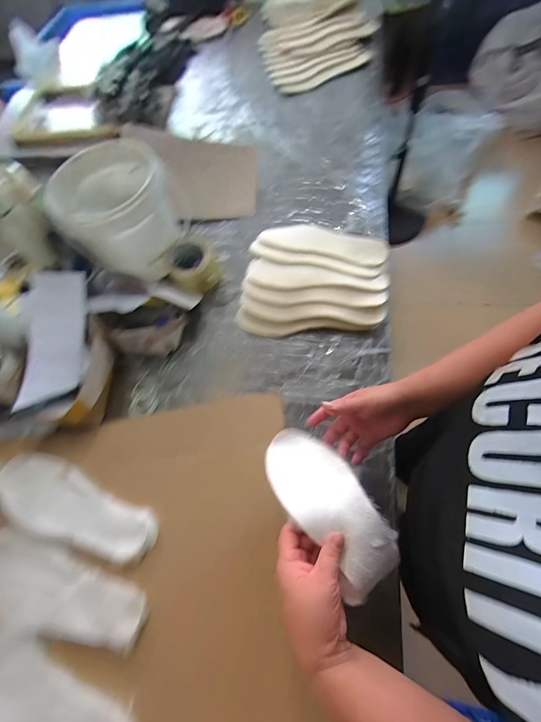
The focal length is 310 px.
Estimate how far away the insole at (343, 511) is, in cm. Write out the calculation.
Opposite edges: (280, 431), (380, 582)
True size ≈ 22.6 cm
Apparent size = sqrt((380 - 280)^2 + (582 - 431)^2) = 181 px
Distance = focal length * true size / apparent size = 310 * 22.6 / 181 = 38.7 cm
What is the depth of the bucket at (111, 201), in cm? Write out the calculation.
Opposite edges: (120, 138), (121, 274)
True size ≈ 27.2 cm
Apparent size = sqrt((121 - 120)^2 + (274 - 138)^2) = 136 px
Distance = focal length * true size / apparent size = 310 * 27.2 / 136 = 62.0 cm
